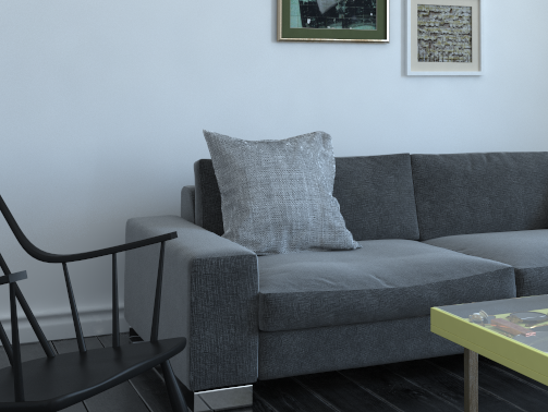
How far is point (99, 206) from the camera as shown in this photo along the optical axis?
4111mm

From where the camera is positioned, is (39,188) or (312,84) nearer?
(39,188)

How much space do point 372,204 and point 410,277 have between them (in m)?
0.73

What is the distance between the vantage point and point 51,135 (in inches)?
158

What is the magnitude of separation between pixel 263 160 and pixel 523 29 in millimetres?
1801

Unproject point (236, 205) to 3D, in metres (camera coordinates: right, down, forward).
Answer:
(-0.13, -0.01, 3.62)

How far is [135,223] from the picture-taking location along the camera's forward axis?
12.7ft

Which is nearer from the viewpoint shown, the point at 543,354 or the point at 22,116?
the point at 543,354

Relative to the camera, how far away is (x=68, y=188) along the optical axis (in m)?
4.06

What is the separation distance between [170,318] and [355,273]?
0.63 meters

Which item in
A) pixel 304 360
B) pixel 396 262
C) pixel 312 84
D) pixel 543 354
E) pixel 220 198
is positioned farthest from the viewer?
pixel 312 84

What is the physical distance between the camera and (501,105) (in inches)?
185

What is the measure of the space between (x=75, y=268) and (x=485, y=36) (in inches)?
86.2

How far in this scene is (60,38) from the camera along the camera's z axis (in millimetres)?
3978

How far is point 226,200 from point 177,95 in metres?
0.70

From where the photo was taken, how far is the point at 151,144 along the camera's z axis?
4151 millimetres

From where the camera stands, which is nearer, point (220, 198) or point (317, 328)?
point (317, 328)

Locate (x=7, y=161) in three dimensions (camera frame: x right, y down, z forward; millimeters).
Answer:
(-1050, -185, 3972)

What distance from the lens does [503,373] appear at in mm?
3460

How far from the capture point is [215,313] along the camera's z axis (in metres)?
3.10

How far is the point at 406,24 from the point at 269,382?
1.87 m

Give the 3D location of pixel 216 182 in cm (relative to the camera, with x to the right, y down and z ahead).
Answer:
(-22, -10, 386)

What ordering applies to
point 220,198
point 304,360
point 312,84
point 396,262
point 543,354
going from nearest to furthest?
point 543,354
point 304,360
point 396,262
point 220,198
point 312,84
